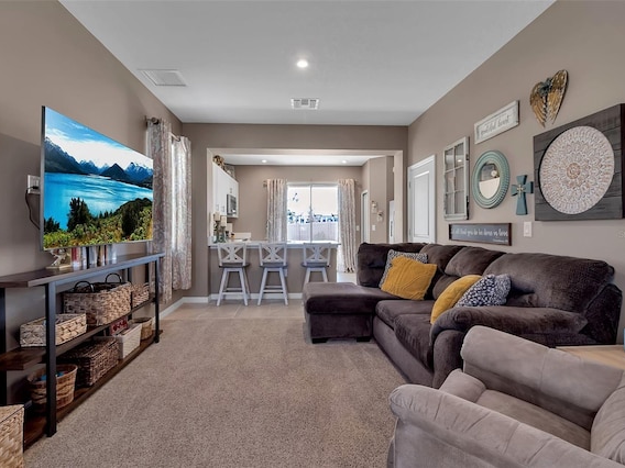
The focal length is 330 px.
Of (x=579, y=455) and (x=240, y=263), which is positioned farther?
(x=240, y=263)

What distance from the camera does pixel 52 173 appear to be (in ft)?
6.29

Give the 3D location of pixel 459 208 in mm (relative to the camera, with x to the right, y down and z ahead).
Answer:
(1623, -287, 3716)

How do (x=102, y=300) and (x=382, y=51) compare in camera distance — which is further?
(x=382, y=51)

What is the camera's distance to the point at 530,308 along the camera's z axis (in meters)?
1.99

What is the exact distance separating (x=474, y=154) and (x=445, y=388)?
272 centimetres

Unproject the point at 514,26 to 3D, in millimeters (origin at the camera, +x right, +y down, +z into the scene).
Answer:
(1585, -1632, 2649)

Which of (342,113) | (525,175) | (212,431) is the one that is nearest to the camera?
(212,431)

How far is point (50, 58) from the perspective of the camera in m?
2.24

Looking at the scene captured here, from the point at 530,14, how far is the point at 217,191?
184 inches

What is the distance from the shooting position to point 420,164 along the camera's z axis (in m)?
4.72

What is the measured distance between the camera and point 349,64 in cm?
321

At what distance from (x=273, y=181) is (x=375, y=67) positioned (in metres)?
5.08

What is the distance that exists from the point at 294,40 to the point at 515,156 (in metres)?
2.09

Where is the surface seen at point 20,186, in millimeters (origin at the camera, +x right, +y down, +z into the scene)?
(-1774, -291, 1981)

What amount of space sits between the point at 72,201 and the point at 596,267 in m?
3.16

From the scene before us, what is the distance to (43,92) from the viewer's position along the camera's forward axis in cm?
219

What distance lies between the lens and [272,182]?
319 inches

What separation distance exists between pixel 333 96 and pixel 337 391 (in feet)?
10.5

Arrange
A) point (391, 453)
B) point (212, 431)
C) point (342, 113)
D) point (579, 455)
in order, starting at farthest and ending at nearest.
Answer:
point (342, 113) → point (212, 431) → point (391, 453) → point (579, 455)

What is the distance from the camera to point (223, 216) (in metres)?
6.32

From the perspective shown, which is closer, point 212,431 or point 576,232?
point 212,431

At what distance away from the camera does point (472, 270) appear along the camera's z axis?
278cm
